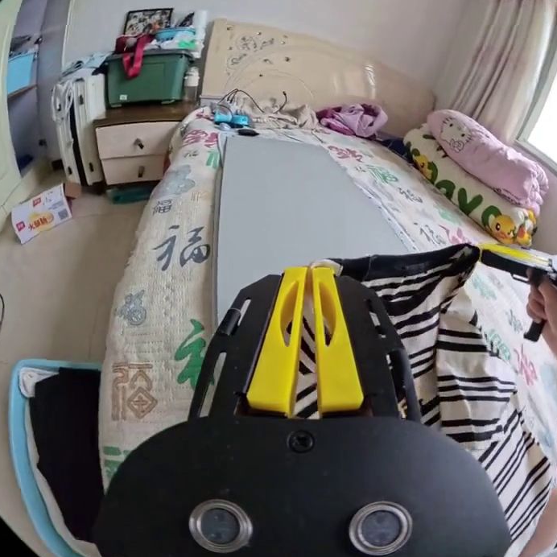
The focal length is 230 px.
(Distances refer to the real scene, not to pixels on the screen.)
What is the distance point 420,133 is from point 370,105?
0.424 m

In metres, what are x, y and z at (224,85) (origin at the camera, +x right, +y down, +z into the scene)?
(-0.378, -1.193, 1.090)

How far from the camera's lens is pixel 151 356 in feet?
0.888

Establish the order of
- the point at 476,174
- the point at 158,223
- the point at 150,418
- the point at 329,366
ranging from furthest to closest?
the point at 476,174
the point at 158,223
the point at 150,418
the point at 329,366

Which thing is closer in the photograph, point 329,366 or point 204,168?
point 329,366

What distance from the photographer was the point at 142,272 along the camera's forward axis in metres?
0.363

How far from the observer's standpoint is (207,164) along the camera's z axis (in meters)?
0.621

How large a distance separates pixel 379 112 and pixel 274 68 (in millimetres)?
764

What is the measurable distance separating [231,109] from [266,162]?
0.554 m

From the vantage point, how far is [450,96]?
43.58 inches

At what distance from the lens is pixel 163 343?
0.939 feet

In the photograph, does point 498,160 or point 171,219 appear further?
point 498,160

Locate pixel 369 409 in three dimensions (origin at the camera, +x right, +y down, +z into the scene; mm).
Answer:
(27, 41, 60)

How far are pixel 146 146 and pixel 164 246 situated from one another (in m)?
0.918

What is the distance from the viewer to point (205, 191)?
1.745ft

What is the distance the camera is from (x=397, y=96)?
126.8cm

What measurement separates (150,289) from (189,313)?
8.7 centimetres

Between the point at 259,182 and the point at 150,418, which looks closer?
the point at 150,418

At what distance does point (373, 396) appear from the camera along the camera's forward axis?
2.38 inches

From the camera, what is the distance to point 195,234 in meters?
0.429

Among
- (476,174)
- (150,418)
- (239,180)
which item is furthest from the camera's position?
(476,174)

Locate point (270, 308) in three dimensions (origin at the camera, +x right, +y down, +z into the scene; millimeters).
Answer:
(-4, 13, 96)

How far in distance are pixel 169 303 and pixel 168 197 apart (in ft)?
0.998
